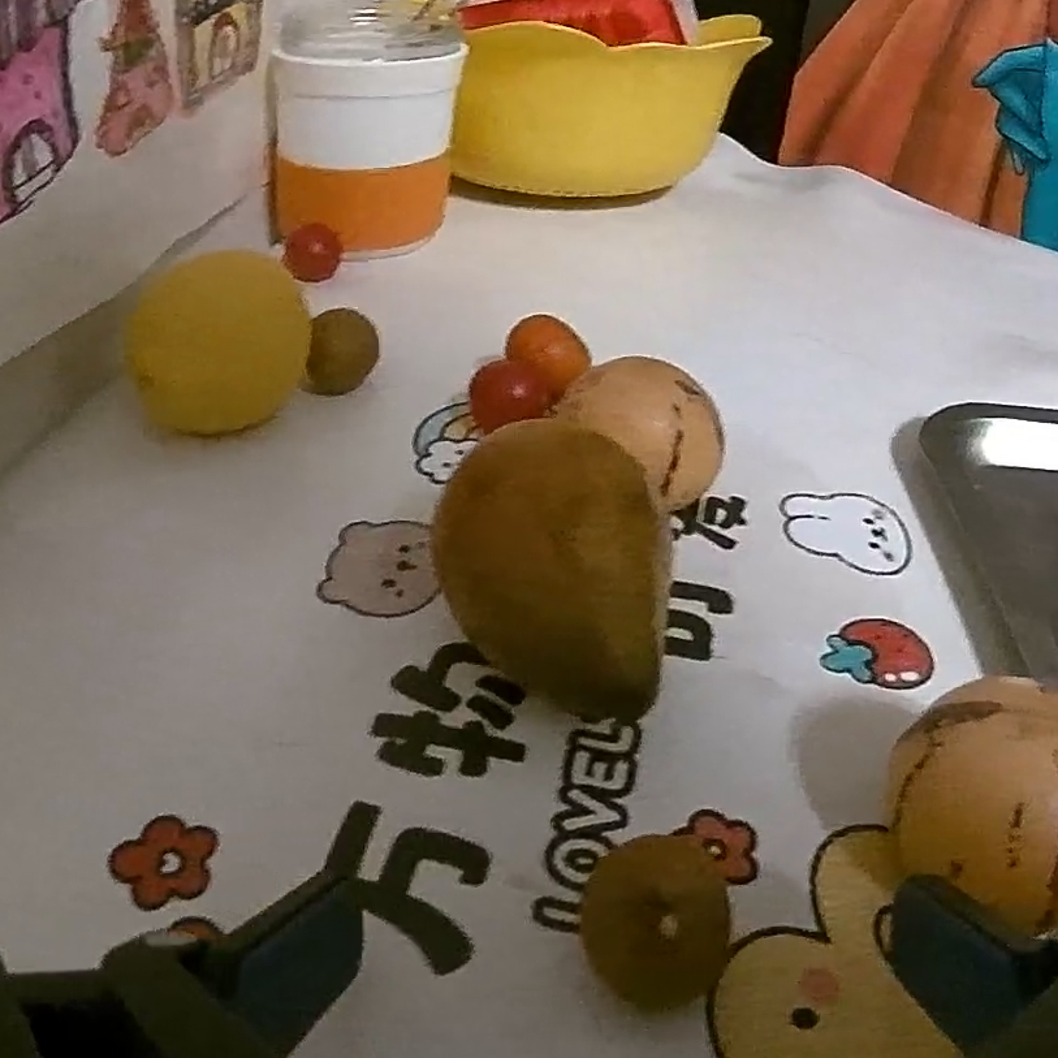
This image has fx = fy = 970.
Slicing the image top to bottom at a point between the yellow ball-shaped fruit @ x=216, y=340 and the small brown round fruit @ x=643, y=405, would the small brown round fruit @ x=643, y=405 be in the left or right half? right
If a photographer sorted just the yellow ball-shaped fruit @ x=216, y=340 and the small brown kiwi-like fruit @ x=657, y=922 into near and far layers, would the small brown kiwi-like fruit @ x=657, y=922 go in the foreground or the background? the foreground
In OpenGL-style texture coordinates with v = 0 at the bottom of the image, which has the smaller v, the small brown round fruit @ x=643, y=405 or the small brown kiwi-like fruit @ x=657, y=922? the small brown kiwi-like fruit
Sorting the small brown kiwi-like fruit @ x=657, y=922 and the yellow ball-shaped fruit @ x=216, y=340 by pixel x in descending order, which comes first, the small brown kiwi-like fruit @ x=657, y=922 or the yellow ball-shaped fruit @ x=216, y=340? the small brown kiwi-like fruit
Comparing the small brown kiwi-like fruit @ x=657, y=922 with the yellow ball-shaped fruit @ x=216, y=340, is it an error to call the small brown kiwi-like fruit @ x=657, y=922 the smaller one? no
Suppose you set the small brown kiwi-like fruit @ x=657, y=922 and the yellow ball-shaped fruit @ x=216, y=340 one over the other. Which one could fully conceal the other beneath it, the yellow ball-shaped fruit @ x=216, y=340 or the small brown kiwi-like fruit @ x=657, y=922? the yellow ball-shaped fruit
